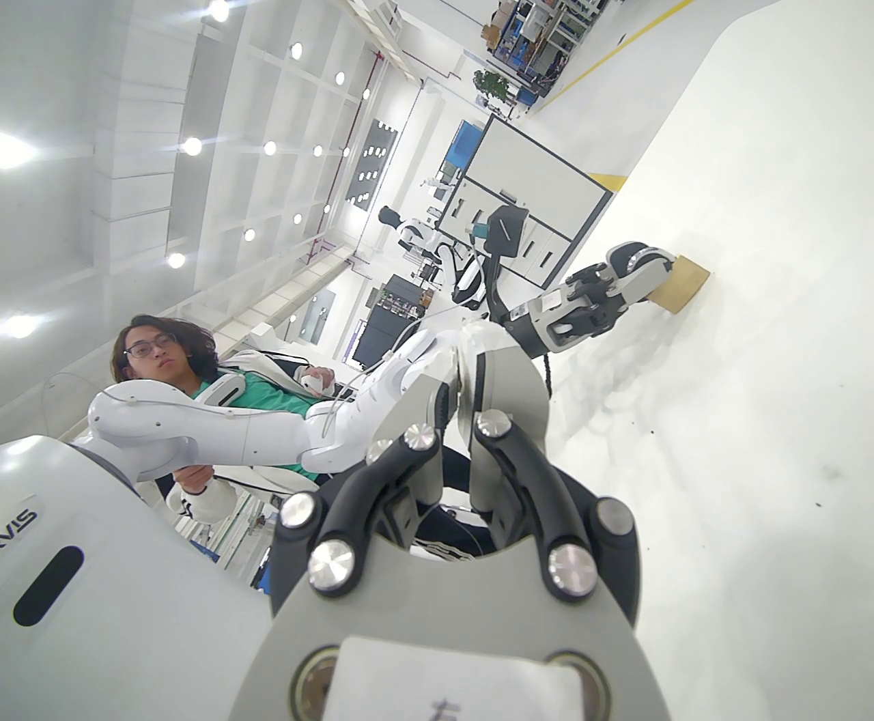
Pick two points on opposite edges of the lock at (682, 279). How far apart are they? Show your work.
Physical size ~ 4.5 cm
Endpoints: (663, 308), (695, 263)
Size in pixels = sqrt((695 - 663)**2 + (308 - 263)**2) = 55 px
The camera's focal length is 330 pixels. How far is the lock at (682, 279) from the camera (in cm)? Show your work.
Distance = focal length * physical size / size in pixels = 330 * 4.5 / 55 = 27.0 cm
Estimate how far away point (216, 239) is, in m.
4.336
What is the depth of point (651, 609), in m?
0.199
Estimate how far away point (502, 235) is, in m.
0.292
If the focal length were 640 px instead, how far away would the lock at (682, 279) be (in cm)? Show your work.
Distance = focal length * physical size / size in pixels = 640 * 4.5 / 55 = 52.4 cm
